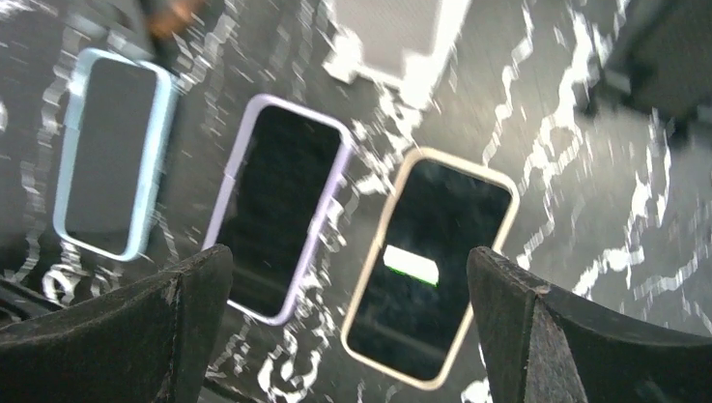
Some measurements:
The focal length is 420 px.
<question>Estimate depth: the point at column 33, row 262.</question>
<answer>36.6 cm.</answer>
<question>Give me the range from the camera to the point at column 637, row 348.</question>
<answer>5.6 cm.</answer>
<question>I'd like the distance from the camera to the point at column 265, row 46.</question>
<answer>29.9 cm.</answer>
<question>What's the length of the vector from the point at column 290, row 257 to the point at column 544, row 138?</question>
<answer>18.9 cm.</answer>
